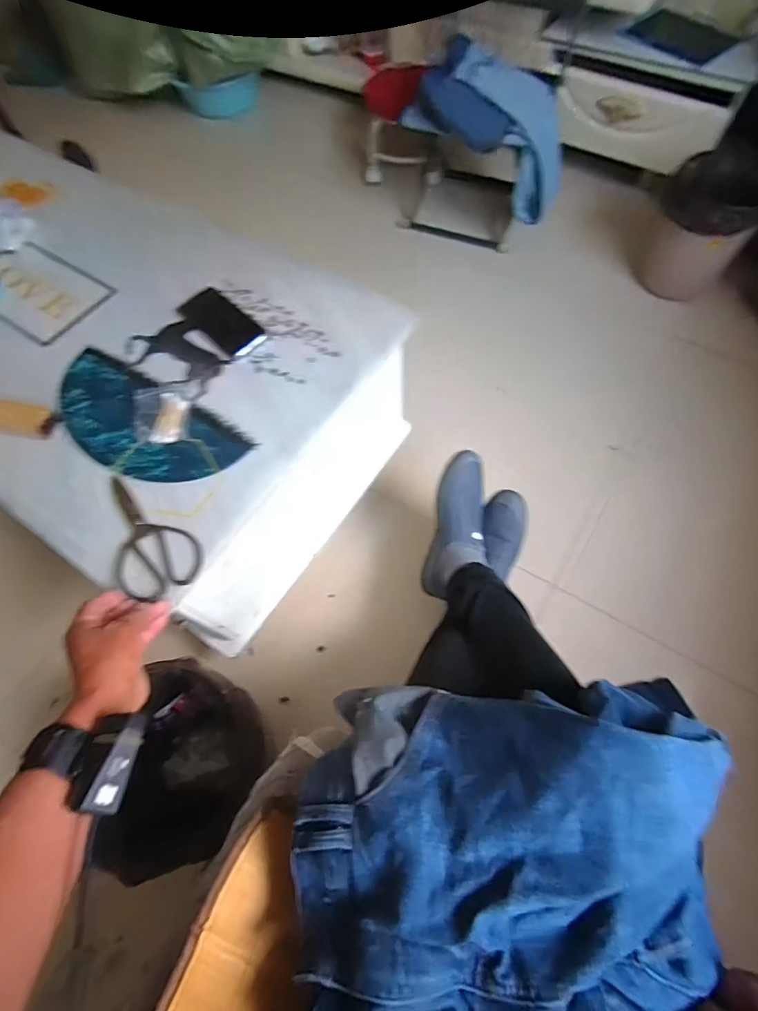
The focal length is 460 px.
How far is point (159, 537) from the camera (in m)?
0.588
